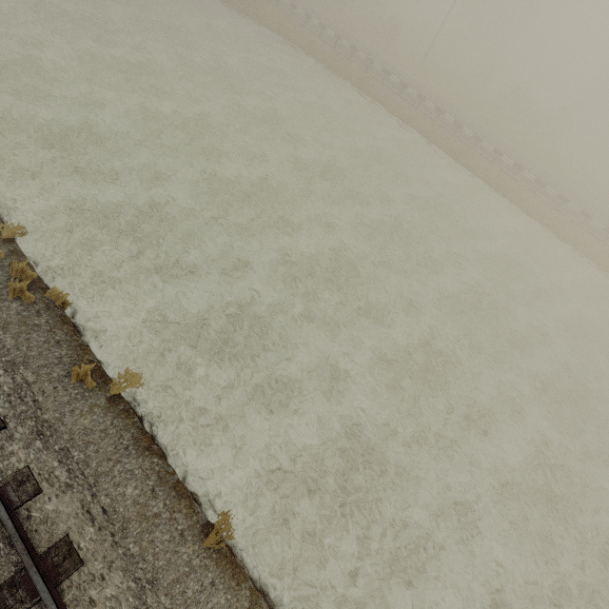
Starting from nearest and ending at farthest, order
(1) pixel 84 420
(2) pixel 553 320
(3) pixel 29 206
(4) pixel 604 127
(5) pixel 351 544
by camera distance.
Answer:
(1) pixel 84 420, (5) pixel 351 544, (3) pixel 29 206, (2) pixel 553 320, (4) pixel 604 127

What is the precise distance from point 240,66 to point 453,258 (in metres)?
19.3

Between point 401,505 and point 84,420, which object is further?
point 401,505

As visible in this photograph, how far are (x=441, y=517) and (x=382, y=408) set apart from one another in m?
3.19

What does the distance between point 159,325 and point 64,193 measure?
623 cm

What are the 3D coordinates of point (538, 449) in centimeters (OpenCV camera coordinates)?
(831, 516, 1083)

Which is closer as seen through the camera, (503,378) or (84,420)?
(84,420)

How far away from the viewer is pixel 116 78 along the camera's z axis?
15.5m

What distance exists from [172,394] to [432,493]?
25.9 ft

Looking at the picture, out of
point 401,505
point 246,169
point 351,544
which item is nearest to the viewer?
point 351,544

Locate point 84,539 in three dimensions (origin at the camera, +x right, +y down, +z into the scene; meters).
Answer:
(-3.76, 4.00, 5.19)

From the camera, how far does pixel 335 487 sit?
8141 mm

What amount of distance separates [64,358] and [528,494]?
13.8m

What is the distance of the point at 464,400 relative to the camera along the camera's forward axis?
438 inches

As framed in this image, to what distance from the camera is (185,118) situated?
1557 centimetres

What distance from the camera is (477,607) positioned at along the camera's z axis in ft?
24.8

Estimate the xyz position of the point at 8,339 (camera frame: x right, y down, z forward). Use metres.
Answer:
(-6.42, 0.75, 6.59)

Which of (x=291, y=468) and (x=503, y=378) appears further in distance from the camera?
(x=503, y=378)

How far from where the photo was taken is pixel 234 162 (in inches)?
585

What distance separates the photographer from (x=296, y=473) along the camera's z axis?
26.3 feet

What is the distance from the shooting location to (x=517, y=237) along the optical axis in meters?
20.1

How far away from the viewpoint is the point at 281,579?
665 cm
